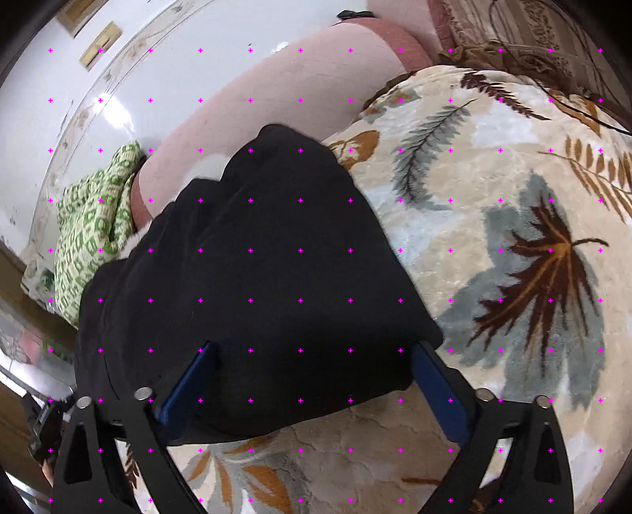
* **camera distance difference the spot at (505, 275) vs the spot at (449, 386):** 4.5 cm
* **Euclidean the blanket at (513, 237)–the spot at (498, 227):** 1.5 cm
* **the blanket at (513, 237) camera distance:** 12.1 cm
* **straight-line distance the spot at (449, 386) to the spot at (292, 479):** 12.6 cm
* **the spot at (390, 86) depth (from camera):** 36.2 cm
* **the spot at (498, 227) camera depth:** 13.2 cm
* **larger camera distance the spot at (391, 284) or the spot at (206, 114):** the spot at (206, 114)
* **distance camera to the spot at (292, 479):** 11.9 cm
